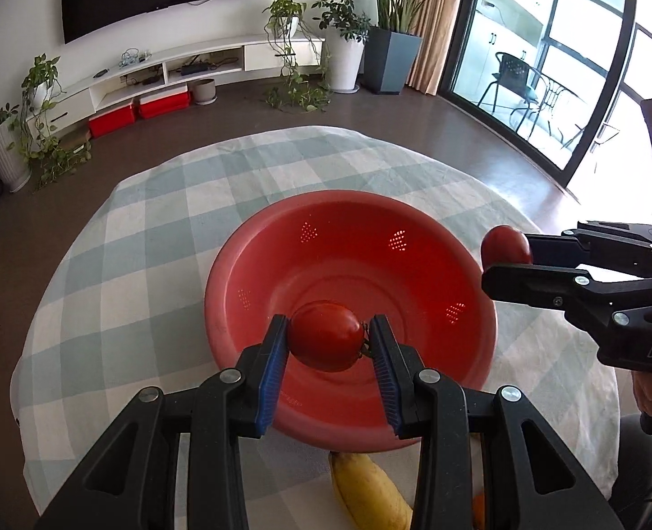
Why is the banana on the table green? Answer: It isn't green; it's yellow.
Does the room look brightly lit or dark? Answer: Brightly lit
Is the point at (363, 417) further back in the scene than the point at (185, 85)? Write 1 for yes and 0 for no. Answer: 0
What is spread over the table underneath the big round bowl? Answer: A checkered tablecloth
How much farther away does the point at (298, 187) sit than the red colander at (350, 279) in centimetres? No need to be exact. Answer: Around 8 cm deeper.
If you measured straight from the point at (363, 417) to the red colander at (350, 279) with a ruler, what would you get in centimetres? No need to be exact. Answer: Somewhere around 13 cm.
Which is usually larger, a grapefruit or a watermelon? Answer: A watermelon is usually much larger than a grapefruit.
